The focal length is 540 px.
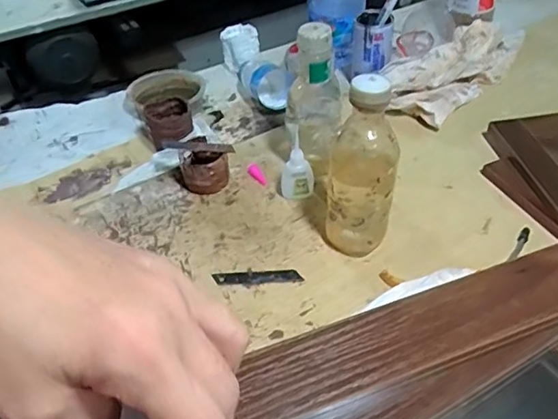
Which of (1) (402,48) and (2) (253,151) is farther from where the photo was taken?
(1) (402,48)

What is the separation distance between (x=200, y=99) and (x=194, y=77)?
0.180 ft

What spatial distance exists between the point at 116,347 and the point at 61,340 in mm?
18

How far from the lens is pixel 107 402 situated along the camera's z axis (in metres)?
0.205

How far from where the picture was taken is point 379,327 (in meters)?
0.310

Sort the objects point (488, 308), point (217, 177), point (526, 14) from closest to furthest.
1. point (488, 308)
2. point (217, 177)
3. point (526, 14)

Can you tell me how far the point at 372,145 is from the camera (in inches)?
21.65

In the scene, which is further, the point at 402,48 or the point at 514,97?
the point at 402,48

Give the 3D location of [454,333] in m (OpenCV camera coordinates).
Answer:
(0.099, 0.070, 0.306)

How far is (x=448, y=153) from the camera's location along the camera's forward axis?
78.0cm

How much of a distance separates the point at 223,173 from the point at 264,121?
191mm

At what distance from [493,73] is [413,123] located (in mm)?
199

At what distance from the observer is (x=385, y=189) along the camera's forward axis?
1.885ft

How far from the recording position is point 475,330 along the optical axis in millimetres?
307

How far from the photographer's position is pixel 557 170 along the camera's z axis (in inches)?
28.98

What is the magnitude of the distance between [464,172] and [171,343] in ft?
2.112

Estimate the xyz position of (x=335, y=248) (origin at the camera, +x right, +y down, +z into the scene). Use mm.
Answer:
(68, 47, 652)

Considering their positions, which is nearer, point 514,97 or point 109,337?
point 109,337

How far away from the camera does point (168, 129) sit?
0.775 meters

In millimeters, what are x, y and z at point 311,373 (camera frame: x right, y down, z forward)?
(17, 88, 291)

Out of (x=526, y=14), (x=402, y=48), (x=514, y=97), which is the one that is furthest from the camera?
(x=526, y=14)

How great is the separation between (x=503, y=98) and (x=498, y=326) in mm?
678

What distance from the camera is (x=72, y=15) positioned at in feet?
3.993
